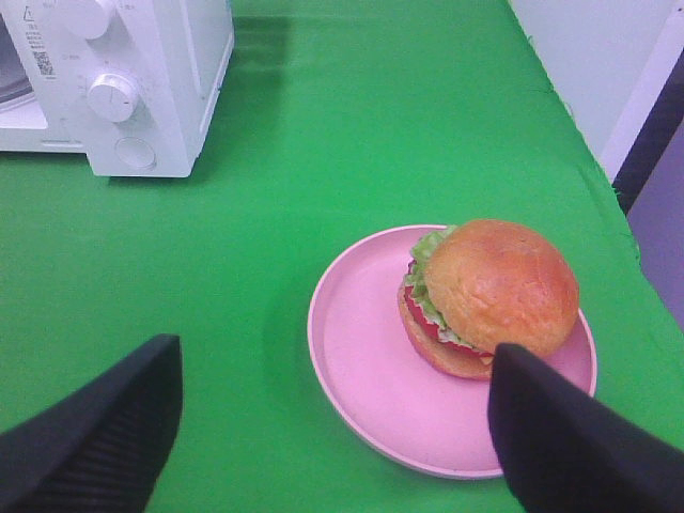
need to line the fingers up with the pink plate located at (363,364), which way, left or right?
Right
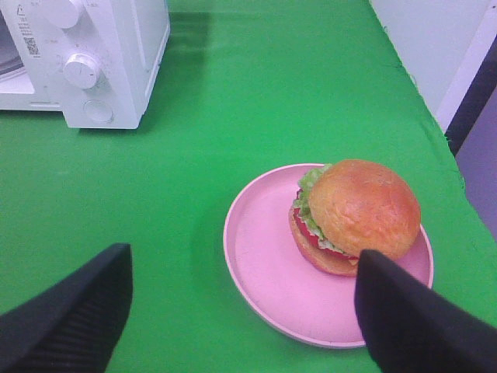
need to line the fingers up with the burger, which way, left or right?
Right
